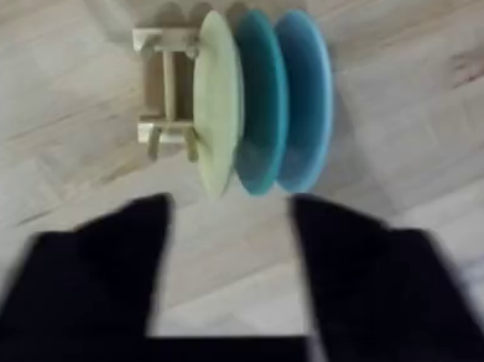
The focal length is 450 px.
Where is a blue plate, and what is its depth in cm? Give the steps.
Location: (261, 147)
Edge pixels: (261, 11), (261, 194)
Size in the image = 194 − 11 = 183 px
True size ≈ 10.4 cm
Depth = focal length × true size ÷ size in the image = 450 × 10.4 ÷ 183 = 25.6 cm
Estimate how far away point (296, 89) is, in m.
0.27
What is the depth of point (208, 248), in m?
0.40
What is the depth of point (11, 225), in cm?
37.2
